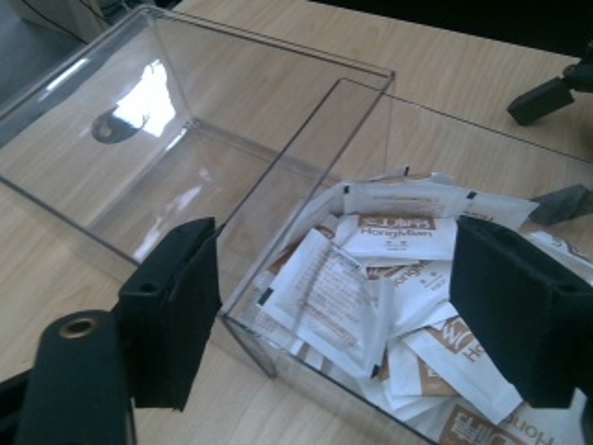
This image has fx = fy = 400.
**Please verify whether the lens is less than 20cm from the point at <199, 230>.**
Yes.

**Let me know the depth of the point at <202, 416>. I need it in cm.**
About 23.4cm from the camera.

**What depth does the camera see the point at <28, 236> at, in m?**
0.318m.

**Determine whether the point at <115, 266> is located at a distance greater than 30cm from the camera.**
No.

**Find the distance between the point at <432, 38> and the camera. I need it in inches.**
About 15.7in.

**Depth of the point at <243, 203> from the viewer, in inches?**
Roughly 7.1in from the viewpoint.

